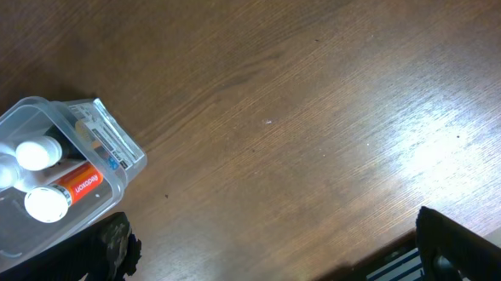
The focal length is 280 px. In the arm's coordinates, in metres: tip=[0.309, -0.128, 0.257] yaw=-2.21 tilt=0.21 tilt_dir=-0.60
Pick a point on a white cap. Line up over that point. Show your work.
White cap: at (38, 152)
Spot straight below the gripper: (265, 109)
Gap right in the picture ≈ -0.209 m
Gap up in the picture ≈ -0.024 m
Picture right, in the arm's axes = (cos(yaw), sin(yaw)) = (cos(-2.21), sin(-2.21)) = (-0.597, -0.803)
Picture up, in the arm's axes = (-sin(yaw), cos(yaw)) = (0.803, -0.597)
Move = gap right * picture right + gap up * picture up = -0.209 * (-0.597, -0.803) + (-0.024) * (0.803, -0.597) = (0.106, 0.182) m
New position = tip + move = (0.309, -0.128) + (0.106, 0.182) = (0.415, 0.054) m
Distance to move = sqrt(0.106^2 + 0.182^2) = 0.211 m
Already lined up (within 0.02 m)? 0.211 >= 0.02, so no
